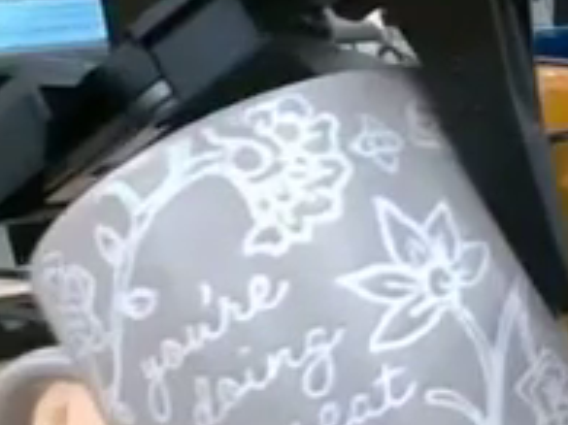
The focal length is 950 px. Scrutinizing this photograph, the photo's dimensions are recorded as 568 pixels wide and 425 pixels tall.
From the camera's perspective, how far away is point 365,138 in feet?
0.579

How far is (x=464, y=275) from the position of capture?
172mm

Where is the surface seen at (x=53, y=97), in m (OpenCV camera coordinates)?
(-0.045, -0.022, 0.206)

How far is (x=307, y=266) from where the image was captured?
0.551ft

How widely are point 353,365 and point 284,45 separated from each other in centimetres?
6.4

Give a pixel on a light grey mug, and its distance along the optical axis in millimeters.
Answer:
[295,350], 166 millimeters

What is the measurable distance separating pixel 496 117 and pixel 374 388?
5.9 cm

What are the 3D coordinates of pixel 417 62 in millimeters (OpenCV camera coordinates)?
(28, -30, 194)

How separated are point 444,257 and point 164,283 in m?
0.050

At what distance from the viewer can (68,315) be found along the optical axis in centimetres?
18.5

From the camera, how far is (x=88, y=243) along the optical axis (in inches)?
7.04

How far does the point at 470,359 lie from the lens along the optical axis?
166 mm

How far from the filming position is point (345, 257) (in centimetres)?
16.8

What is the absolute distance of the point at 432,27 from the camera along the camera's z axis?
18.1cm

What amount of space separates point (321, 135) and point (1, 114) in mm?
73
